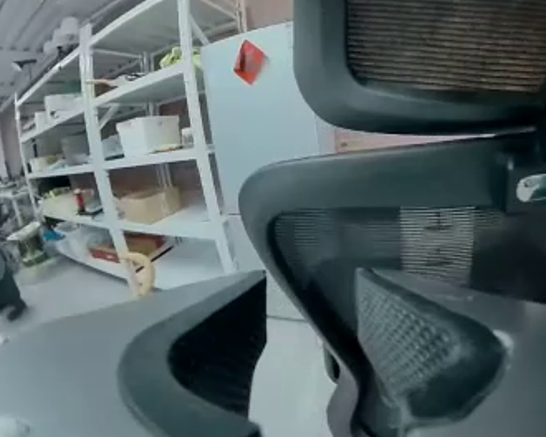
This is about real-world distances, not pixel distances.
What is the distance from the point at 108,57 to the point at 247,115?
63.52 inches

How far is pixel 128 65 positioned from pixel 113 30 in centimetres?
85.5

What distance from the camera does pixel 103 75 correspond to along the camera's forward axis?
2.087m

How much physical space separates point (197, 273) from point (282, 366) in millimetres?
863

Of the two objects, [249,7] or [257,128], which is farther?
[249,7]

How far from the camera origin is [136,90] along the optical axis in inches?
50.26

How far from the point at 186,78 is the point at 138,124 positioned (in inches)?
19.49

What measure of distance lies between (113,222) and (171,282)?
608mm

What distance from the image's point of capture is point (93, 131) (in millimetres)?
1542

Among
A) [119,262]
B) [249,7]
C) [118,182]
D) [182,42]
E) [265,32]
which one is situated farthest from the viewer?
[118,182]

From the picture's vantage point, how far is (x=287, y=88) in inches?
37.48

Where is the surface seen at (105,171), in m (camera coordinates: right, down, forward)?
(-1.202, -0.274, 1.647)

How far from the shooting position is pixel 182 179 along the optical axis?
2.207m

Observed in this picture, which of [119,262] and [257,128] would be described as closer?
[257,128]

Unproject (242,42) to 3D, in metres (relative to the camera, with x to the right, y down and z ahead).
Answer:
(-0.163, -0.761, 0.928)

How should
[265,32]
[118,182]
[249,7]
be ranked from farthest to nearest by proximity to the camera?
[118,182]
[249,7]
[265,32]

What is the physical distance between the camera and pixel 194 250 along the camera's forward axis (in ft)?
7.011

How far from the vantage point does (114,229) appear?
181.2 centimetres

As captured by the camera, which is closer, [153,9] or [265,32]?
[265,32]

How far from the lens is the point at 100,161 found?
1.618 metres

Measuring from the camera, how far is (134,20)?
113.4 cm

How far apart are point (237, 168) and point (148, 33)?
4.084ft

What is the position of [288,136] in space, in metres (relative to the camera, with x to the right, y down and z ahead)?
(0.063, -0.352, 1.040)
